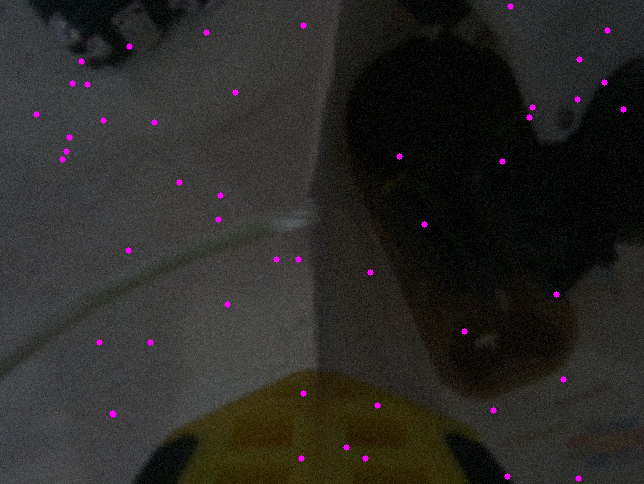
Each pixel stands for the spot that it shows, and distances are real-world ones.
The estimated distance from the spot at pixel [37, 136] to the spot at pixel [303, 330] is 294 mm.
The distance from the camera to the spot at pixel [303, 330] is 332 mm.
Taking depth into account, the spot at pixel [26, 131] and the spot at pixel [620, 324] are 540 mm apart.
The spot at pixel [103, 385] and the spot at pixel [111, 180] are 176 mm apart.
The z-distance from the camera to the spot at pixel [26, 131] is 353 mm.
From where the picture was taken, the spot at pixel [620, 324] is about 321 mm away.
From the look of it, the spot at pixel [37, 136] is 352 mm from the camera.
